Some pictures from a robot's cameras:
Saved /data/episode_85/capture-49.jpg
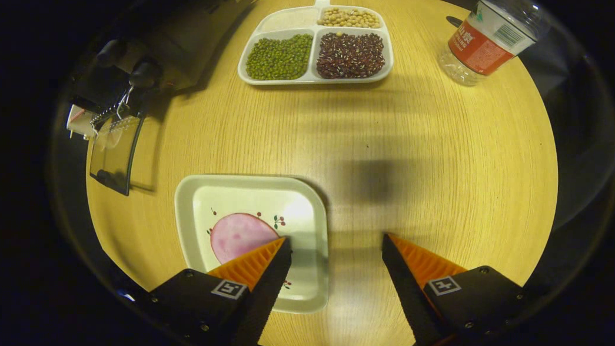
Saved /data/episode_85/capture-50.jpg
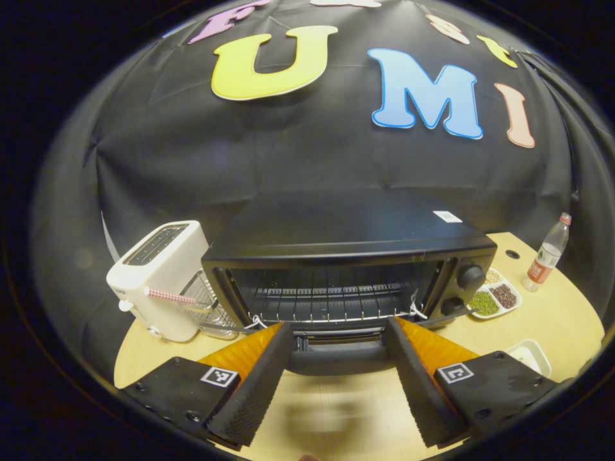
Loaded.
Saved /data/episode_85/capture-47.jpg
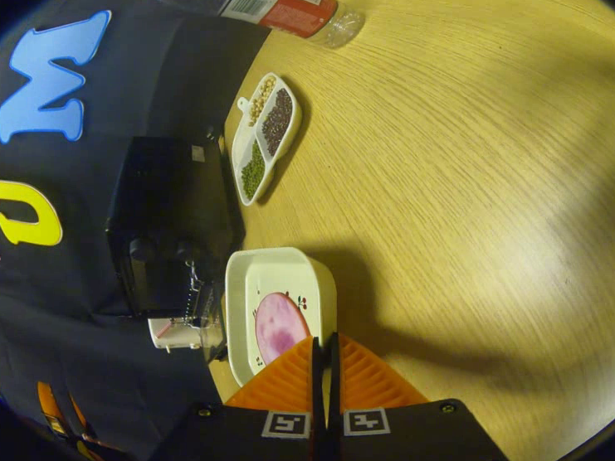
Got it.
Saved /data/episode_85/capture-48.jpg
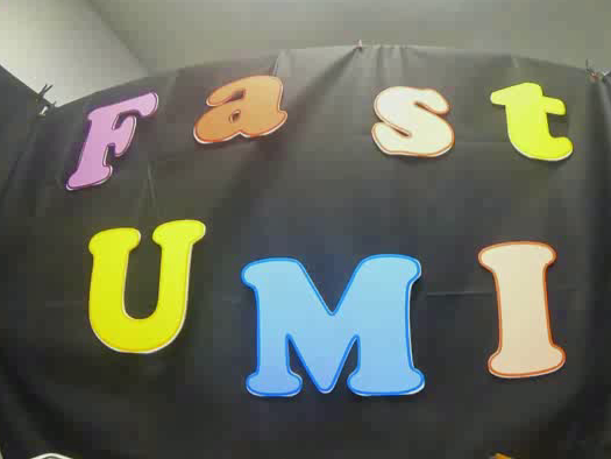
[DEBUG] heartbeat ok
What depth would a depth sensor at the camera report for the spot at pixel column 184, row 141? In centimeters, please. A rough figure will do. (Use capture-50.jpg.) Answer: 41 cm
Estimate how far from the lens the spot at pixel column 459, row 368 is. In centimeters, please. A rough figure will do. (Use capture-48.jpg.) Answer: 63 cm
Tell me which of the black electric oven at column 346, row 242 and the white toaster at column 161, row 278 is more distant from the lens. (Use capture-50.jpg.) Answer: the white toaster
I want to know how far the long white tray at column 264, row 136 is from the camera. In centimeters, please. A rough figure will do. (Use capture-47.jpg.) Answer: 29 cm
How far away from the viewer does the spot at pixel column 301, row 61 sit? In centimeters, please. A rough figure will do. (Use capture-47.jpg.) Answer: 25 cm
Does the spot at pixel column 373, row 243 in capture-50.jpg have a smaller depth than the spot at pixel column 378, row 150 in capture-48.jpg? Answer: yes
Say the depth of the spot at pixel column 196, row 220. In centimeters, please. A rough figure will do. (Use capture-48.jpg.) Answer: 84 cm
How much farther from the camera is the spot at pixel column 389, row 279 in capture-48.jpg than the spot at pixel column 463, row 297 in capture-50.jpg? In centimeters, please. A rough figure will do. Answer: 52 cm
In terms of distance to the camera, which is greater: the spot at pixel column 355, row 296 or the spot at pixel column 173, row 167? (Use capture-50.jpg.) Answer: the spot at pixel column 173, row 167
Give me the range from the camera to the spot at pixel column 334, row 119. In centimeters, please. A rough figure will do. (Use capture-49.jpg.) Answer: 16 cm
